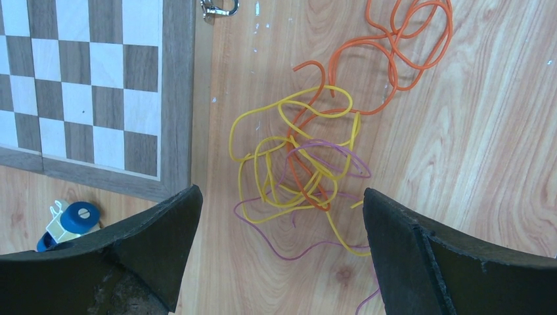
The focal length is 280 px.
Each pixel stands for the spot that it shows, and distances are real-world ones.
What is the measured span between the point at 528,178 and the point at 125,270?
0.678 feet

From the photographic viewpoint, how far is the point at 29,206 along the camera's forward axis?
0.297 m

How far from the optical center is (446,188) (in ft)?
0.584

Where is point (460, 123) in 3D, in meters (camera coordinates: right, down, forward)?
(0.106, -0.022, 0.169)

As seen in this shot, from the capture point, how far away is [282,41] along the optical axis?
19.0 centimetres

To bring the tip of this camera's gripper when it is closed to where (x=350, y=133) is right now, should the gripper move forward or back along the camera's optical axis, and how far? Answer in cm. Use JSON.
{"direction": "forward", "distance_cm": 3.9}

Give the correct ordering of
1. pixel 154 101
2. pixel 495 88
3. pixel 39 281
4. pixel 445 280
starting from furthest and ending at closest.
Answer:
pixel 154 101
pixel 495 88
pixel 445 280
pixel 39 281

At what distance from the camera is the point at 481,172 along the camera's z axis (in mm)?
170

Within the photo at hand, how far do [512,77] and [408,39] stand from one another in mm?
60

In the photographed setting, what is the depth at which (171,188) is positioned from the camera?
0.209 m

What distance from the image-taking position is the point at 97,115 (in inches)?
8.49

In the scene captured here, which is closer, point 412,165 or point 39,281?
point 39,281

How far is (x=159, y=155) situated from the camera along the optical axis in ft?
0.677

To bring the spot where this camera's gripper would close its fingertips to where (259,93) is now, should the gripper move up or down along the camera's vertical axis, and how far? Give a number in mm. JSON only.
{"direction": "up", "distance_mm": 65}

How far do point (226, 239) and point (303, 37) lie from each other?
0.539ft

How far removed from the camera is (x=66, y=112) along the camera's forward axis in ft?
0.734

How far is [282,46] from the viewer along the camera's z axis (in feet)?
0.626

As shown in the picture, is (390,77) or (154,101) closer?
(390,77)

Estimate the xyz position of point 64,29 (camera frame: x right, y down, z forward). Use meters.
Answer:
(-0.163, -0.097, 0.210)

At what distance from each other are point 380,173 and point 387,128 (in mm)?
30

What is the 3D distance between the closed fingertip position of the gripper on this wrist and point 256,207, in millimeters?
75

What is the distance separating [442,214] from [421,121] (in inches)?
2.43

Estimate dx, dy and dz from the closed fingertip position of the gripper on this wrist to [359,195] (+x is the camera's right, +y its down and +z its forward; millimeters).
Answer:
(54, 7, 45)

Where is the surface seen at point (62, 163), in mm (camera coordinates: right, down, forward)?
(-186, 3, 235)

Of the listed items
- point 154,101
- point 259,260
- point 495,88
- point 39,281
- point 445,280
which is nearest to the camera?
point 39,281

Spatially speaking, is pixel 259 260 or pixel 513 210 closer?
pixel 513 210

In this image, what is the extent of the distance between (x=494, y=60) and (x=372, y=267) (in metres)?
0.150
